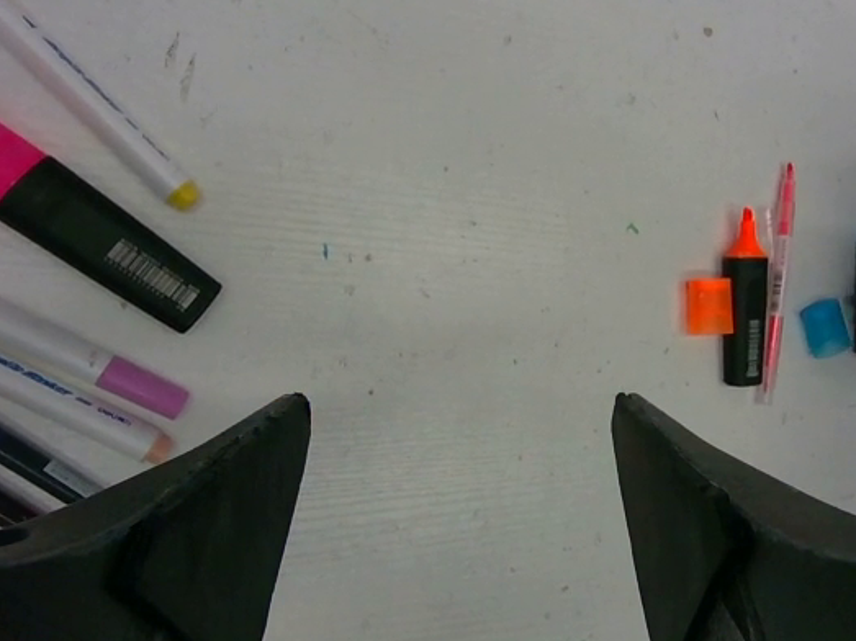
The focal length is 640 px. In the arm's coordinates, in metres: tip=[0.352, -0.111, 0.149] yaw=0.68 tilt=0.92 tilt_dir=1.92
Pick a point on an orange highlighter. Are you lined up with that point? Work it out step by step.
Orange highlighter: pixel (743, 262)
Going straight down, the gripper lands at: (351, 359)
Error right in the image ≈ 0.212 m
Error up in the image ≈ 0.048 m
Image right, in the arm's axes = (cos(yaw), sin(yaw)) = (cos(0.68), sin(0.68)) = (0.778, 0.629)
Image up, in the arm's axes = (-sin(yaw), cos(yaw)) = (-0.629, 0.778)
Move = error right × image right + error up × image up = 0.212 × (0.778, 0.629) + 0.048 × (-0.629, 0.778) = (0.135, 0.171) m
Goal = tip + move = (0.352, -0.111) + (0.135, 0.171) = (0.487, 0.060) m
Distance to move = √(0.135² + 0.171²) = 0.218 m
Lined up (within 0.02 m)? 0.218 ≥ 0.02, so no
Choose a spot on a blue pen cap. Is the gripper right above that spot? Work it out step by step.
Blue pen cap: pixel (824, 319)
Going straight down, the gripper lands at: (351, 359)
Error right in the image ≈ 0.282 m
Error up in the image ≈ 0.016 m
Image right, in the arm's axes = (cos(yaw), sin(yaw)) = (cos(0.68), sin(0.68)) = (0.778, 0.629)
Image up, in the arm's axes = (-sin(yaw), cos(yaw)) = (-0.629, 0.778)
Move = error right × image right + error up × image up = 0.282 × (0.778, 0.629) + 0.016 × (-0.629, 0.778) = (0.209, 0.190) m
Goal = tip + move = (0.352, -0.111) + (0.209, 0.190) = (0.561, 0.079) m
Distance to move = √(0.209² + 0.190²) = 0.282 m
Lined up (within 0.02 m)? 0.282 ≥ 0.02, so no
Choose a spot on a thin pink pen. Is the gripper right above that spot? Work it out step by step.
Thin pink pen: pixel (786, 188)
Going straight down, the gripper lands at: (351, 359)
Error right in the image ≈ 0.258 m
Error up in the image ≈ 0.095 m
Image right, in the arm's axes = (cos(yaw), sin(yaw)) = (cos(0.68), sin(0.68)) = (0.778, 0.629)
Image up, in the arm's axes = (-sin(yaw), cos(yaw)) = (-0.629, 0.778)
Move = error right × image right + error up × image up = 0.258 × (0.778, 0.629) + 0.095 × (-0.629, 0.778) = (0.141, 0.236) m
Goal = tip + move = (0.352, -0.111) + (0.141, 0.236) = (0.493, 0.125) m
Distance to move = √(0.141² + 0.236²) = 0.275 m
Lined up (within 0.02 m)? 0.275 ≥ 0.02, so no
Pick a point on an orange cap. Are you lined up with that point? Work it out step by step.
Orange cap: pixel (707, 318)
Going straight down, the gripper lands at: (351, 359)
Error right in the image ≈ 0.190 m
Error up in the image ≈ 0.017 m
Image right, in the arm's axes = (cos(yaw), sin(yaw)) = (cos(0.68), sin(0.68)) = (0.778, 0.629)
Image up, in the arm's axes = (-sin(yaw), cos(yaw)) = (-0.629, 0.778)
Move = error right × image right + error up × image up = 0.190 × (0.778, 0.629) + 0.017 × (-0.629, 0.778) = (0.137, 0.133) m
Goal = tip + move = (0.352, -0.111) + (0.137, 0.133) = (0.489, 0.022) m
Distance to move = √(0.137² + 0.133²) = 0.191 m
Lined up (within 0.02 m)? 0.191 ≥ 0.02, so no
